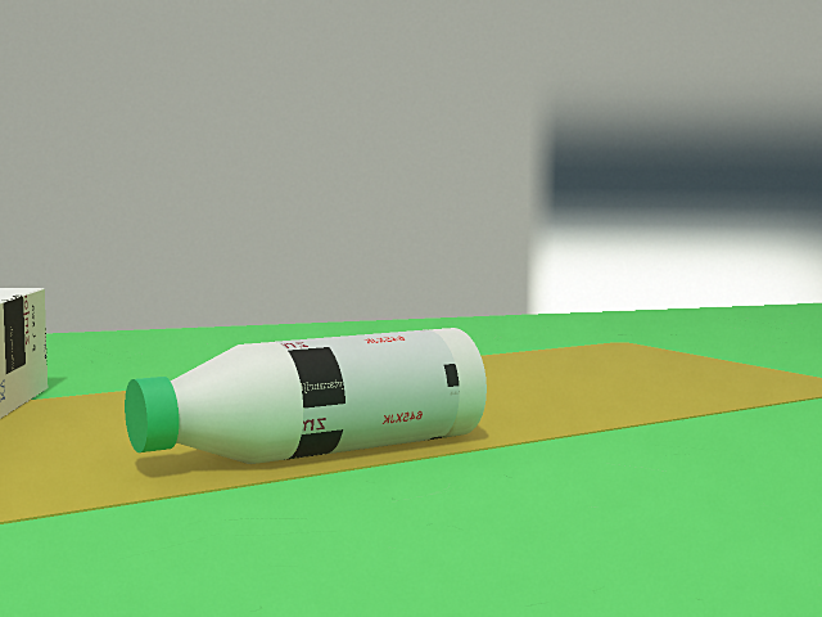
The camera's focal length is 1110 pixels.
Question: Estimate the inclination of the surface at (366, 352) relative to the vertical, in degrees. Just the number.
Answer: 53

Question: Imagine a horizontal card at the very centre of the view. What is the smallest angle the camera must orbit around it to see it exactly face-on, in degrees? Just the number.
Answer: 83

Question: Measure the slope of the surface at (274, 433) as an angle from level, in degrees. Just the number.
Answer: 71

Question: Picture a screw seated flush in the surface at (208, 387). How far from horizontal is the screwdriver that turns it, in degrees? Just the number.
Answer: 38

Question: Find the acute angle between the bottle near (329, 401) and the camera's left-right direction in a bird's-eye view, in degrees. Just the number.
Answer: 31

